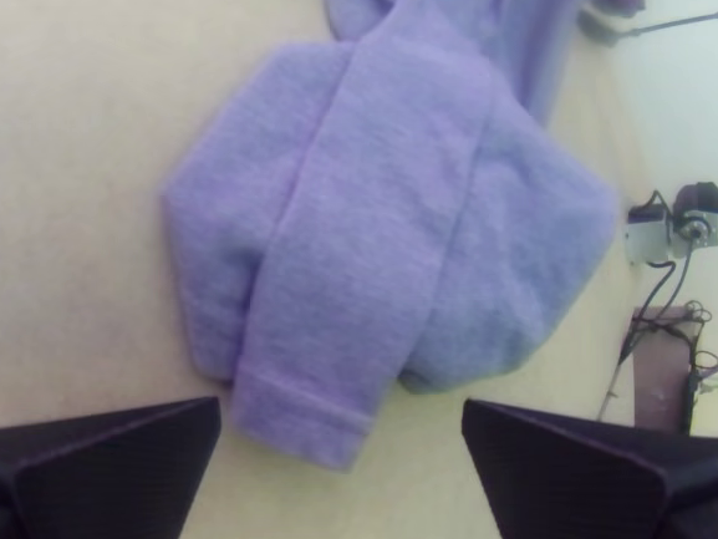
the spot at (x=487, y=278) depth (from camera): 6 inches
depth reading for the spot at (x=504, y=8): 9 inches
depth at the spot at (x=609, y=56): 23 inches
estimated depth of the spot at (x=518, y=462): 3 inches
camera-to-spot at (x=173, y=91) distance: 5 inches
